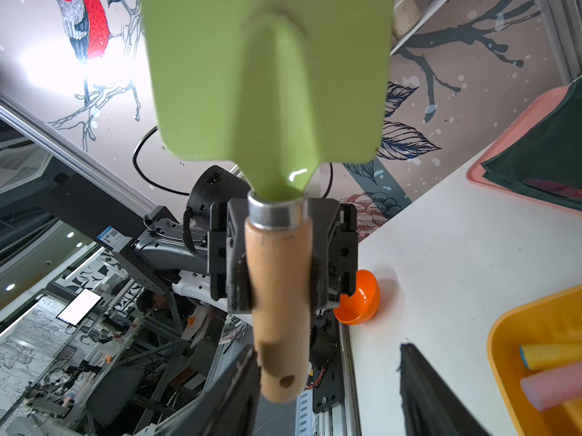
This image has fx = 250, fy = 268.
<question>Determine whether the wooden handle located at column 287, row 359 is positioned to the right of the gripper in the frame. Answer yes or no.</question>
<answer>No</answer>
